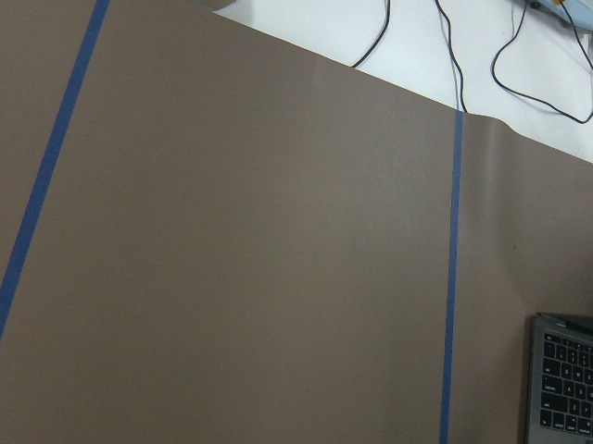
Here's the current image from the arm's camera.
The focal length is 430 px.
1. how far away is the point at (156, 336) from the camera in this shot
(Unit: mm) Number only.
347
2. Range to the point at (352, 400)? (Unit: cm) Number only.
39.8
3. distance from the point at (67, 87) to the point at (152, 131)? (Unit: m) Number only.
0.076
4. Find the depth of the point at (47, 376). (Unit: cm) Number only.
31.5
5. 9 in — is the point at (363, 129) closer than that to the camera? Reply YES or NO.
NO
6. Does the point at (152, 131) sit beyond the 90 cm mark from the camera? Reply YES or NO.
NO
